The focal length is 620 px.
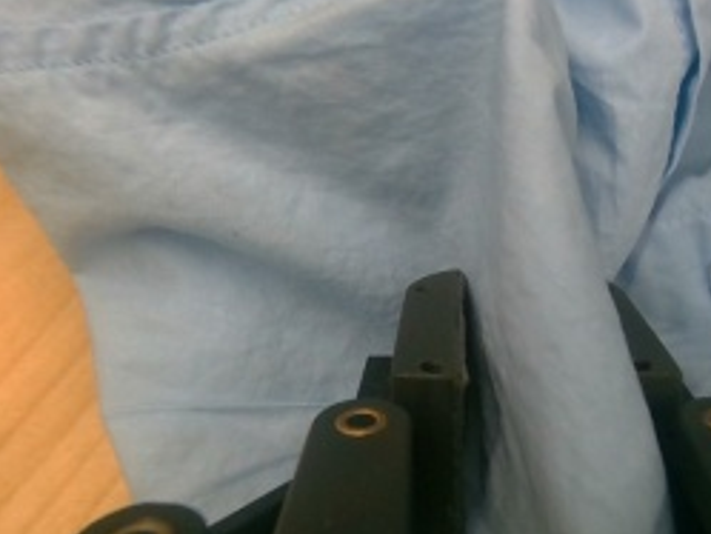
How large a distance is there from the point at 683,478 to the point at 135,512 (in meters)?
0.058

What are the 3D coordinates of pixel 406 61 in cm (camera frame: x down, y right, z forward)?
(-3.5, 0.9, 10.7)

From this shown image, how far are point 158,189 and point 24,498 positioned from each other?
6.7 cm

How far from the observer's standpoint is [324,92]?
11.3 centimetres

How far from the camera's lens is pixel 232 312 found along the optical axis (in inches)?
4.70

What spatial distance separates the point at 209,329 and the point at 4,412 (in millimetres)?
54

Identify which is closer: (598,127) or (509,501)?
(509,501)

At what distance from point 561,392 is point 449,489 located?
0.020 m

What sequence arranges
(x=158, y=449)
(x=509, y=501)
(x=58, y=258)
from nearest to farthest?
(x=509, y=501) < (x=158, y=449) < (x=58, y=258)

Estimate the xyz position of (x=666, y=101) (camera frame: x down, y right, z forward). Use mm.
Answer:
(-29, 54, 102)

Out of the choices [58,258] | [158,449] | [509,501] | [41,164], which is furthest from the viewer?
[58,258]

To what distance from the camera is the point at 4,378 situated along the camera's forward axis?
14.3cm

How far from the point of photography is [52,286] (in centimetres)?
14.8

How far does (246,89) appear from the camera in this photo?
116 millimetres

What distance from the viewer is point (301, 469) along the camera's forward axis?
0.066 metres

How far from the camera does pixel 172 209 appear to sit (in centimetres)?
12.0

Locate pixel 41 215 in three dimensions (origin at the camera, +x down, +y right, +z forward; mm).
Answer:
(-10, -63, 136)

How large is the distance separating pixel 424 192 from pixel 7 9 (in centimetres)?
8.3

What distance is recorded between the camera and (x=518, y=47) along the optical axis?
0.309 feet

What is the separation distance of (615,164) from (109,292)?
9.9 centimetres

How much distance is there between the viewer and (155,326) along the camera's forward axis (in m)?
0.121

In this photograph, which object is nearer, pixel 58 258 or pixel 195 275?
pixel 195 275
